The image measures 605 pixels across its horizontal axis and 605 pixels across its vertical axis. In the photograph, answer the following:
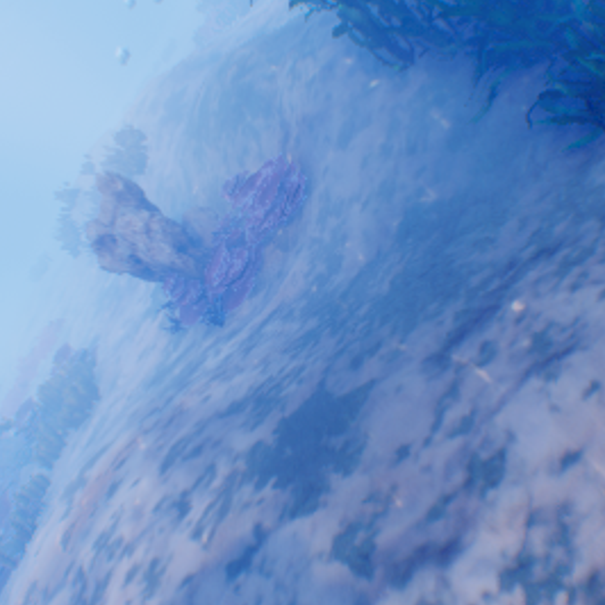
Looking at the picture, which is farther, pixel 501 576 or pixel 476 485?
pixel 476 485

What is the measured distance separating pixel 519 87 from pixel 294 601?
6.04 metres

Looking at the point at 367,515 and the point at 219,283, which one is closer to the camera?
the point at 367,515

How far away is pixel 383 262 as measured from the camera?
8812 mm

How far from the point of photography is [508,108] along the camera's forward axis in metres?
8.27

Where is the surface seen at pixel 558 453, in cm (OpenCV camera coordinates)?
(147, 85, 433)

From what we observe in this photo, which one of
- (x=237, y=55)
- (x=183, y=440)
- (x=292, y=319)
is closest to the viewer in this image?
(x=183, y=440)

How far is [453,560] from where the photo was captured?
4.44 meters

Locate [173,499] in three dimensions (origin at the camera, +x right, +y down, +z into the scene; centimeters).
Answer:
(-126, 188, 718)

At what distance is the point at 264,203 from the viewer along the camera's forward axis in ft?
38.4

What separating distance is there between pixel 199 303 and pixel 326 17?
5.71 m

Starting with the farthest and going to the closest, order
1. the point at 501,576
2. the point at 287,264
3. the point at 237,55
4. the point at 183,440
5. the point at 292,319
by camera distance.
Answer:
the point at 237,55, the point at 287,264, the point at 292,319, the point at 183,440, the point at 501,576

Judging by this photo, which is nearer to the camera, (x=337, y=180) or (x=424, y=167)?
(x=424, y=167)

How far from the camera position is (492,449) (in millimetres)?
4737

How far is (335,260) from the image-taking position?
10.1 meters

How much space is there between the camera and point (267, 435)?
22.6 feet

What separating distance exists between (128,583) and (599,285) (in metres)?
4.87

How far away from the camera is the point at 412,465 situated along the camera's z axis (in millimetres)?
5192

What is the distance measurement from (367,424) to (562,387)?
176cm

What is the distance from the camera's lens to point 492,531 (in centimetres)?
435

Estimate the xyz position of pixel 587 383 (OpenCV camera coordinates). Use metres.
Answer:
(1.69, 0.46, 4.44)

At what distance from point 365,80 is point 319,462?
6.69 meters

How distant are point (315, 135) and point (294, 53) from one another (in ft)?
7.29
